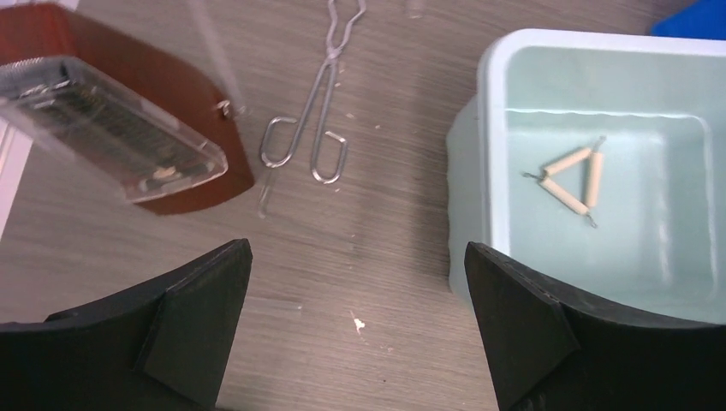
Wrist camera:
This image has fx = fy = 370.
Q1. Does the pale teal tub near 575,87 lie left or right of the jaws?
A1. right

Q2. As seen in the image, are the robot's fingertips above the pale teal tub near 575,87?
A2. no

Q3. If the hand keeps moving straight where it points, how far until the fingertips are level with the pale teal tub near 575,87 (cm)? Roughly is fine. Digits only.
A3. 17

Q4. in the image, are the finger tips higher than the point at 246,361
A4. yes

